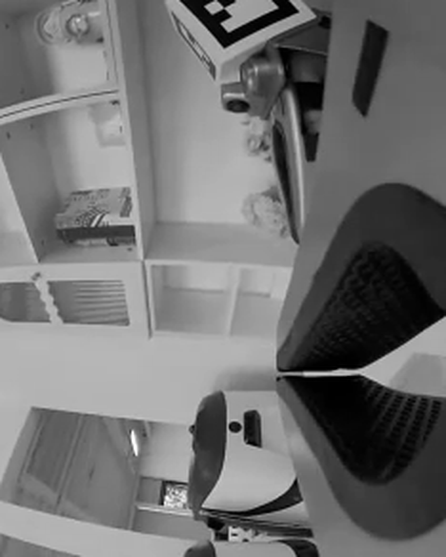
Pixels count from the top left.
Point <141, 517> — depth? 4.98 metres
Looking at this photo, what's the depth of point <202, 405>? 1.18 metres
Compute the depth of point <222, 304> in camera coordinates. 1.07 metres
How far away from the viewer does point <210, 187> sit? 0.90 metres
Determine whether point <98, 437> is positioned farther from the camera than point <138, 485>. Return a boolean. false
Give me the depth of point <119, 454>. 4.54 metres
